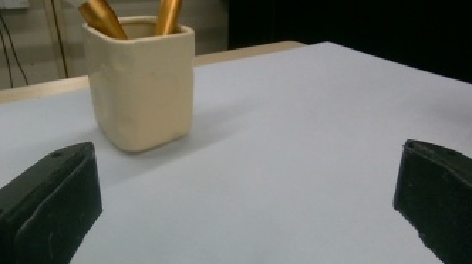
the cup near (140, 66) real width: 9.5 cm
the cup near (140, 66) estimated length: 13.5 cm
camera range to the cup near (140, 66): 24.6 cm
